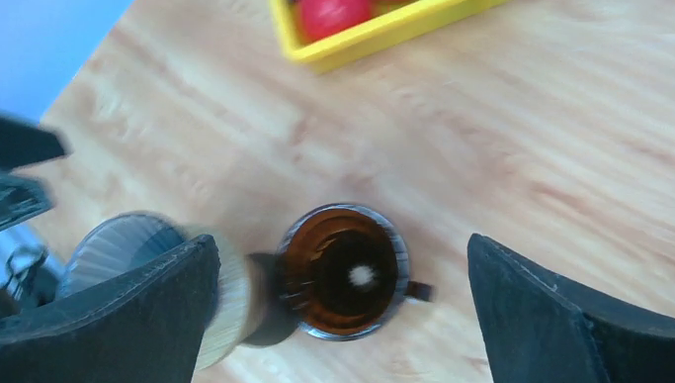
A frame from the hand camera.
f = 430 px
<question>So is point column 563, row 202 further from the camera than 200 mm, would you say?</question>
<answer>yes</answer>
<question>What's the distance to point column 267, row 106 from the camera position? (Unit: millimeters)</question>
<answer>476 mm</answer>
<question>How far is point column 528, row 148 from where the picture was taken? (Unit: millimeters)</question>
<answer>393 mm</answer>
<question>What's the depth of point column 355, row 84 in this frame? (Unit: millimeters)</question>
<answer>455 mm</answer>
